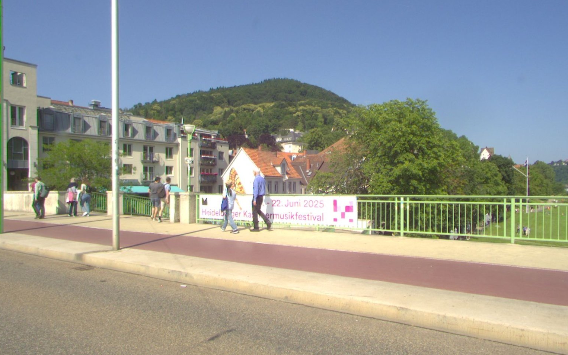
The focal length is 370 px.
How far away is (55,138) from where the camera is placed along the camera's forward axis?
44.0 meters

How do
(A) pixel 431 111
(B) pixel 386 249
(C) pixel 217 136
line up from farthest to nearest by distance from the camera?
(C) pixel 217 136 → (A) pixel 431 111 → (B) pixel 386 249

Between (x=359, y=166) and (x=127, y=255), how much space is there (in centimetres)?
2755

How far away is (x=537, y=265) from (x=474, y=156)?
4917 centimetres

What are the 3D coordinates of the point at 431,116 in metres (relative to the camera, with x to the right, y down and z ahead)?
(11.82, -4.66, 29.20)

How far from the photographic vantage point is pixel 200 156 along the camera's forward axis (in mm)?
58686

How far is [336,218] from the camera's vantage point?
1038cm

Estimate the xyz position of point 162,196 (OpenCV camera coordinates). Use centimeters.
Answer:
(-460, 70, 1391)

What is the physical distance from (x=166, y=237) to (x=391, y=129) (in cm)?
2229

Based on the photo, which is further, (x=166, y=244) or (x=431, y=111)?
(x=431, y=111)

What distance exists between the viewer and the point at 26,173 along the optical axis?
1655 inches

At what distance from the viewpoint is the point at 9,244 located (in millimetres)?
9548

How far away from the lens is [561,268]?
5.89 metres

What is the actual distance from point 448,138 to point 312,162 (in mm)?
35637

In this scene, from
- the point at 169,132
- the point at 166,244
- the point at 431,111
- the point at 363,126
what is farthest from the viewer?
the point at 169,132

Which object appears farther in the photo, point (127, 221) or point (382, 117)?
point (382, 117)

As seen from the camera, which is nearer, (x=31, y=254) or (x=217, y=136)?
(x=31, y=254)

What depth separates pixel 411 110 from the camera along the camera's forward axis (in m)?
30.3

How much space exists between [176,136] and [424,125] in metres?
38.6

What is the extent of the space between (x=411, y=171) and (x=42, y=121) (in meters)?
41.1

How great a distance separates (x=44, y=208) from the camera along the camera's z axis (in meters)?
15.8

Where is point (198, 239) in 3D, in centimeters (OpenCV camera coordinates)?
(-219, 153, 945)

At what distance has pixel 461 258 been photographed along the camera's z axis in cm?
674
